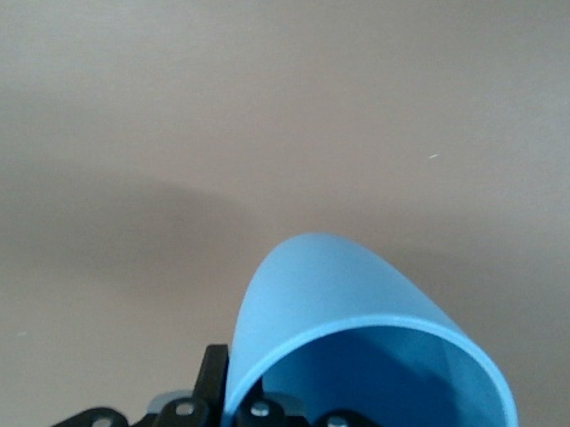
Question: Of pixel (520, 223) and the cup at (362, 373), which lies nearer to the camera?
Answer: cup at (362, 373)

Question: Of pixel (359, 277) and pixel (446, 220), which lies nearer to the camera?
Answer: pixel (359, 277)

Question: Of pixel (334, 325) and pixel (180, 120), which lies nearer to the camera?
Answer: pixel (334, 325)

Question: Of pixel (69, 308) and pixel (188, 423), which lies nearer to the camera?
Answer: pixel (188, 423)

